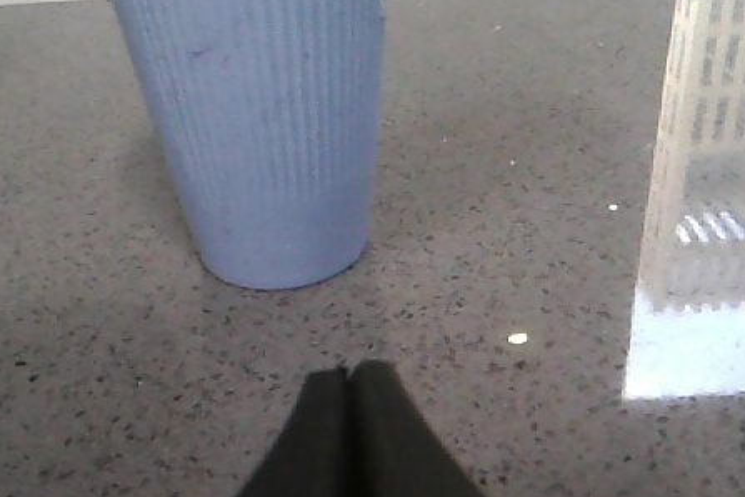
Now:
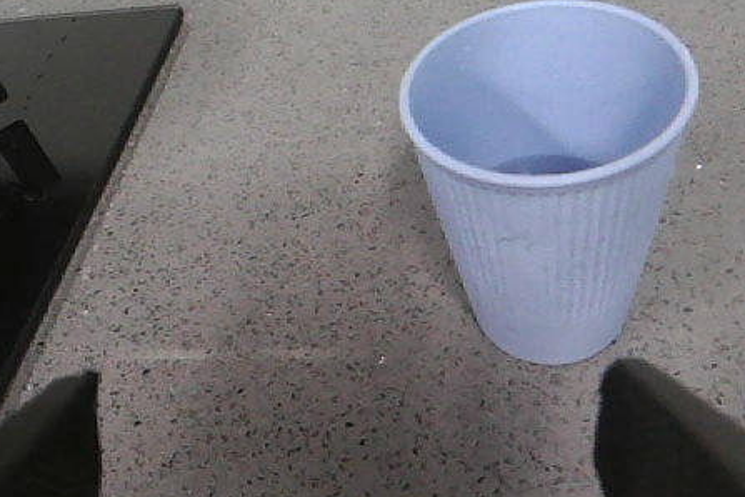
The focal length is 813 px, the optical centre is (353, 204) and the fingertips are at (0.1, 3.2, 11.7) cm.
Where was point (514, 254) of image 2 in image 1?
[211, 79]
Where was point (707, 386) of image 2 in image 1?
[447, 293]
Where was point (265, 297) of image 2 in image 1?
out of view
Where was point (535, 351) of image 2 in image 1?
[258, 262]
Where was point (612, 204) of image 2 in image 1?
out of view
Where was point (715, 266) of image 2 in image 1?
[459, 205]
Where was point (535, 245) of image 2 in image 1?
[232, 59]
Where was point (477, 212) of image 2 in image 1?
[163, 16]
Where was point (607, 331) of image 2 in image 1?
[337, 233]
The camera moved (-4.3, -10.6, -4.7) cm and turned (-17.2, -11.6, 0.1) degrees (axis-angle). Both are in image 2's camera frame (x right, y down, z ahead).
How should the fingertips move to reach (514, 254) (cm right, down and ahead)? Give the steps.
In image 1: (211, 79)
Lens distortion: small
Without the rotation = (211, 79) rotated by (17.2, 11.6, -0.1) degrees = (372, -188)
Shift in y = -188 - 254 = -442 px
Pixels from centre = -188 - 204 = -392 px
Depth = (focal length * move down - pixels from centre * move ahead) / shift = (813 * (-10.6) - (-392) * (-4.7)) / (-442) = (-8617.8 - 1842.4) / (-442) = -10460.2 / (-442) = 23.7 cm
Right of the camera = (x - centre x) * depth / focal length = (514 - 353) * 23.7 / 813 = 4.7 cm
Down from the camera = (y - centre y) * depth / focal length = (254 - 204) * 23.7 / 813 = 1.5 cm
Offset = (right, down, depth) - fingertips = (4.7, 1.5, 23.7) - (0.1, 3.2, 11.7) = (4.6, -1.7, 12.0) cm
Would closing now pinch that exact spot? no
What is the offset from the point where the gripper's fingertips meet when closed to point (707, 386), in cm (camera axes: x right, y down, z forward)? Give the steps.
In image 1: (447, 293)
Lens distortion: small
Without the rotation = (447, 293) rotated by (17.2, 11.6, -0.1) degrees = (624, 44)
Shift in y = 44 - 386 = -342 px
Pixels from centre = 44 - 204 = -160 px
Depth = (focal length * move down - pixels from centre * move ahead) / shift = (813 * (-10.6) - (-160) * (-4.7)) / (-342) = (-8617.8 - 752) / (-342) = -9369.8 / (-342) = 27.4 cm
Right of the camera ~ 11.8 cm
Down from the camera ~ 6.0 cm
Offset = (right, down, depth) - fingertips = (11.8, 6.0, 27.4) - (0.1, 3.2, 11.7) = (11.7, 2.8, 15.7) cm
Would closing now pinch that exact spot? no
